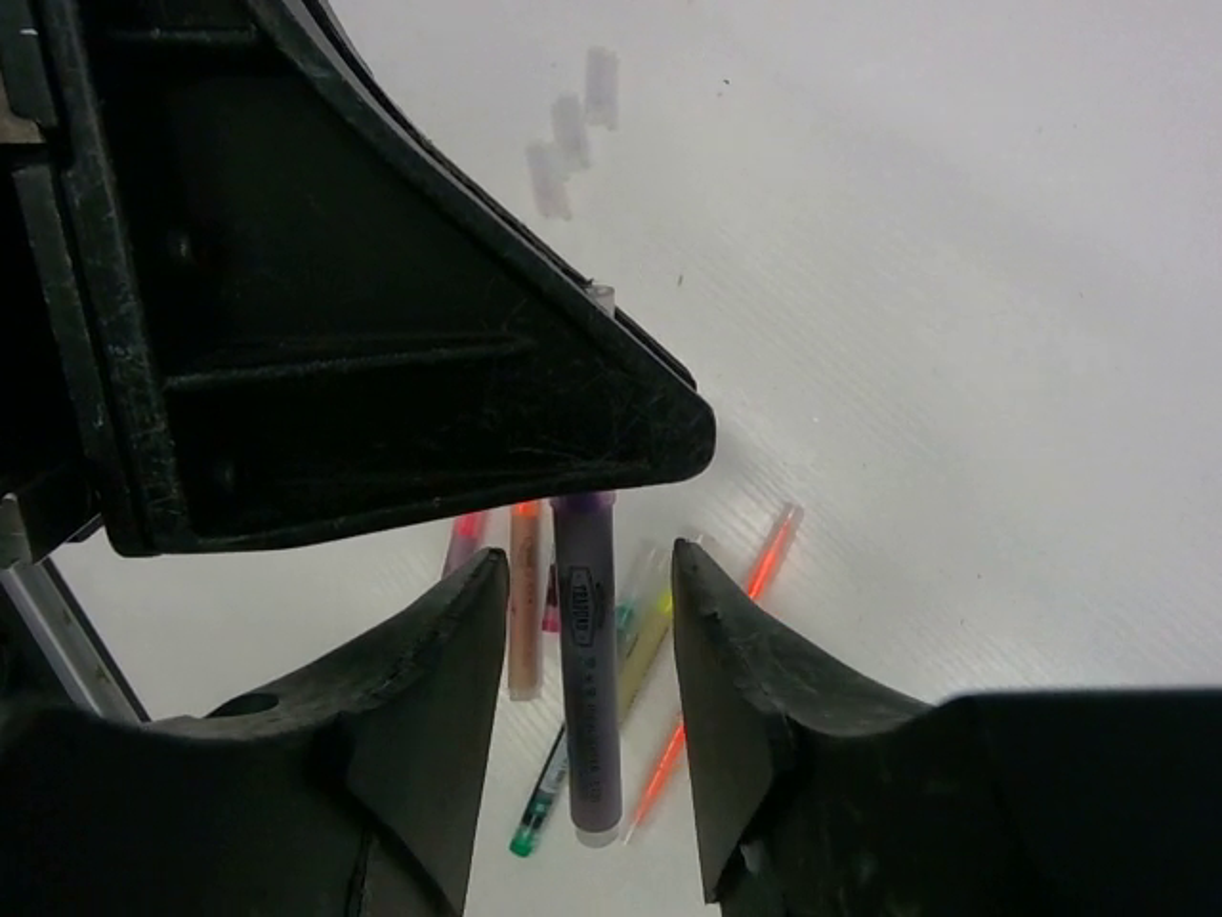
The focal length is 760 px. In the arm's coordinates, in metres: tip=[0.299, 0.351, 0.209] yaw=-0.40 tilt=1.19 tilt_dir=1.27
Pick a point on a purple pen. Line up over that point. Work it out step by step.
Purple pen: at (579, 516)
Spot straight below the gripper: (588, 561)
Gap right in the picture ≈ 0.005 m
Gap up in the picture ≈ 0.004 m
Picture right, in the arm's axes = (cos(yaw), sin(yaw)) = (cos(-0.40), sin(-0.40)) = (0.921, -0.389)
Picture up, in the arm's axes = (-sin(yaw), cos(yaw)) = (0.389, 0.921)
Move = gap right * picture right + gap up * picture up = 0.005 * (0.921, -0.389) + 0.004 * (0.389, 0.921) = (0.006, 0.002) m
Target = tip + move = (0.299, 0.351) + (0.006, 0.002) = (0.305, 0.353) m
Length of the move = sqrt(0.006^2 + 0.002^2) = 0.006 m
Lined up already (within 0.02 m)? 0.006 < 0.02, so yes
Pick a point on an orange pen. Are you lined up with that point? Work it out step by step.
Orange pen: at (766, 568)
Spot straight below the gripper: (588, 561)
Gap right in the picture ≈ 0.025 m
Gap up in the picture ≈ 0.025 m
Picture right, in the arm's axes = (cos(yaw), sin(yaw)) = (cos(-0.40), sin(-0.40)) = (0.921, -0.389)
Picture up, in the arm's axes = (-sin(yaw), cos(yaw)) = (0.389, 0.921)
Move = gap right * picture right + gap up * picture up = 0.025 * (0.921, -0.389) + 0.025 * (0.389, 0.921) = (0.033, 0.013) m
Target = tip + move = (0.299, 0.351) + (0.033, 0.013) = (0.332, 0.364) m
Length of the move = sqrt(0.033^2 + 0.013^2) = 0.035 m
Lined up (within 0.02 m)? 0.035 >= 0.02, so no
